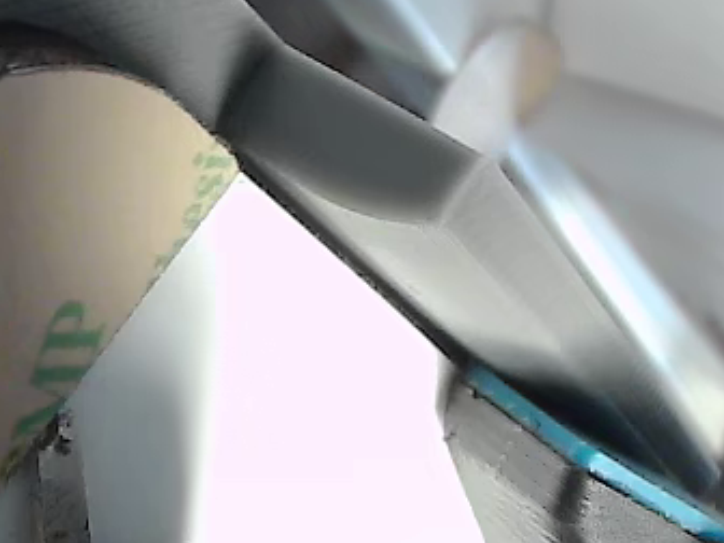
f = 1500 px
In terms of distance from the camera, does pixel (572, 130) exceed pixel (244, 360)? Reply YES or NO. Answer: YES
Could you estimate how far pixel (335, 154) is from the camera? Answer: 11.1 cm
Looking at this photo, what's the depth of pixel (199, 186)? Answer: 10.7 cm
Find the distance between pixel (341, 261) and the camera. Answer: 12.6 cm
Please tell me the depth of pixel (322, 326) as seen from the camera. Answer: 12.8 cm
